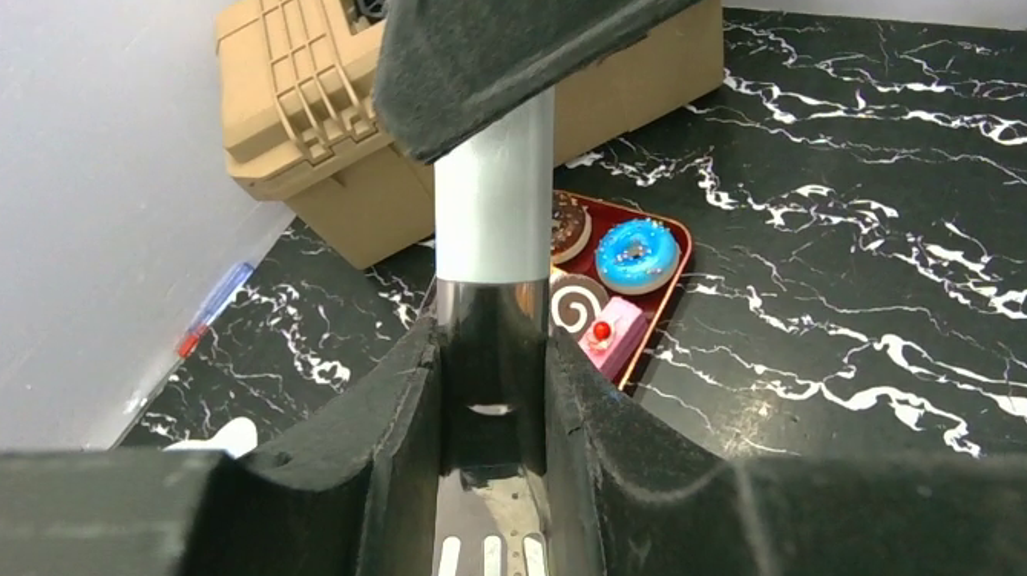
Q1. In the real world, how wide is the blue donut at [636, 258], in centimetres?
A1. 6.6 centimetres

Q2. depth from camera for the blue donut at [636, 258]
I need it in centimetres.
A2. 54.7 centimetres

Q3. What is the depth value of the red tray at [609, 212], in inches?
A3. 23.6 inches

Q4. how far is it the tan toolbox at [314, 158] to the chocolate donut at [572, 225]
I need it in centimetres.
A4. 22.4 centimetres

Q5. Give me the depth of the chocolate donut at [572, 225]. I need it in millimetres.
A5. 584 millimetres

